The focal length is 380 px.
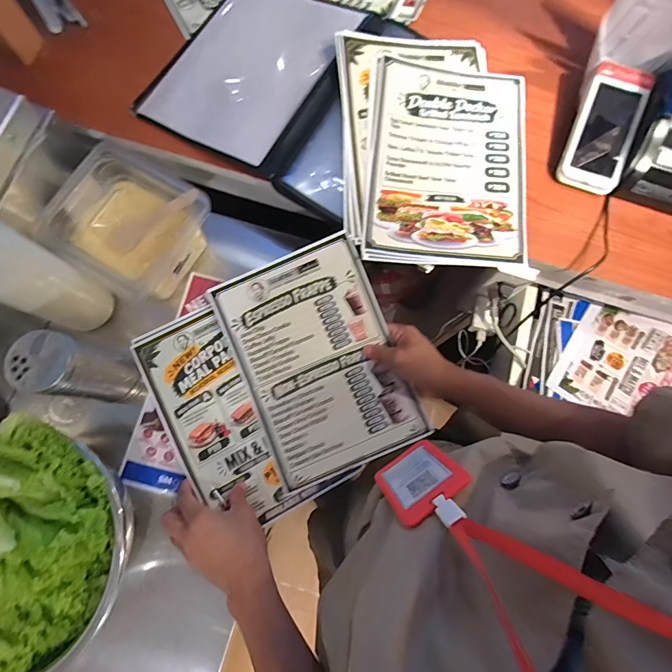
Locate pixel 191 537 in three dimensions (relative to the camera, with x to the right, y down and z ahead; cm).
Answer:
(-15.3, 21.3, 40.3)

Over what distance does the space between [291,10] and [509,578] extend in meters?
0.76

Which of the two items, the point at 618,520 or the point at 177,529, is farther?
the point at 177,529

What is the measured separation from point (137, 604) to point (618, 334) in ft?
6.46

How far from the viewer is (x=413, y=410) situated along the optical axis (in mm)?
505

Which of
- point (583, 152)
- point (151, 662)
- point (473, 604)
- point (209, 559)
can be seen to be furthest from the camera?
point (151, 662)

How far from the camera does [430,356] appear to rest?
18.74 inches

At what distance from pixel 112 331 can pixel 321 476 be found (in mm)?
375

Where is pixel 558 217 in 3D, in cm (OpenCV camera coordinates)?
(30.9, -16.5, 53.0)

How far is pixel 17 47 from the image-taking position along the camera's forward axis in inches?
20.71

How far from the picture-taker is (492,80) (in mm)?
550

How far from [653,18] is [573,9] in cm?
21.4

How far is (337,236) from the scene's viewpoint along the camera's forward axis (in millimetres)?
495

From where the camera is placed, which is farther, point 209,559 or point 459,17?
point 459,17

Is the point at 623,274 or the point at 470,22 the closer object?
the point at 623,274

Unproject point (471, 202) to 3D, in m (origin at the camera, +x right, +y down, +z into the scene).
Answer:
(0.179, -0.177, 0.505)

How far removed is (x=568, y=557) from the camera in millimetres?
212

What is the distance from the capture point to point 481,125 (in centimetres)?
53.3

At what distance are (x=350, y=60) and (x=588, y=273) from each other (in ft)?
1.43

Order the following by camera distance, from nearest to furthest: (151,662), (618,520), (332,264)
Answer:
(618,520), (332,264), (151,662)

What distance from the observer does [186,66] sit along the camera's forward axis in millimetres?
564

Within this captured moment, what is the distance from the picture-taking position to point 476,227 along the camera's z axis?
19.57 inches

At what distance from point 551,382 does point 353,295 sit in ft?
1.14
